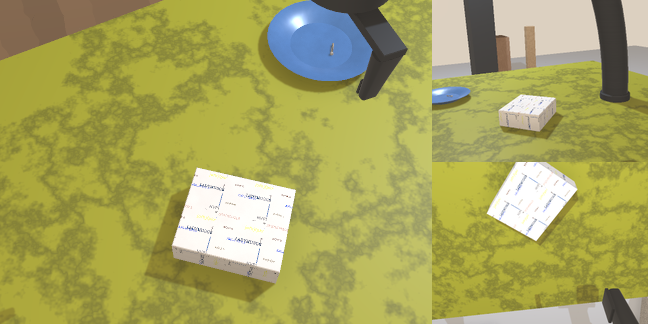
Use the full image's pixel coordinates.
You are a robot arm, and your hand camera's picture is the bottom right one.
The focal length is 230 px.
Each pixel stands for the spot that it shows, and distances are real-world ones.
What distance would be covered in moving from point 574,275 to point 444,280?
1.024 ft

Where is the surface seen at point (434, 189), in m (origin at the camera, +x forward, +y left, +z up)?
(0.412, 0.198, 0.099)

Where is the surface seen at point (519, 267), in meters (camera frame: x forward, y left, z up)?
(0.518, 0.048, -0.055)

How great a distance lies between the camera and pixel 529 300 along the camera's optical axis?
581mm

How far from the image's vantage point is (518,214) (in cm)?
39.6

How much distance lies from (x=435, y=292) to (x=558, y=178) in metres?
0.424

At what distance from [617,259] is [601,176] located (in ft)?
0.647

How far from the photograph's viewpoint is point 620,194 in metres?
0.421

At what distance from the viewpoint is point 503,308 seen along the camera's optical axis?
0.599 meters

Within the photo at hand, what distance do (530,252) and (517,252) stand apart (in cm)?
2.9

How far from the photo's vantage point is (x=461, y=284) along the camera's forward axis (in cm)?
54.8

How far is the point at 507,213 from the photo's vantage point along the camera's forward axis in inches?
15.55

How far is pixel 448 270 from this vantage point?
0.524m

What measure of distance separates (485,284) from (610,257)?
300 millimetres

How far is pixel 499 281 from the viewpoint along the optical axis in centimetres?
54.4

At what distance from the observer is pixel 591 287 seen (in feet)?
1.825

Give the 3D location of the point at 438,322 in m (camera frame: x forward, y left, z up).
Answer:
(1.664, 0.752, -0.591)
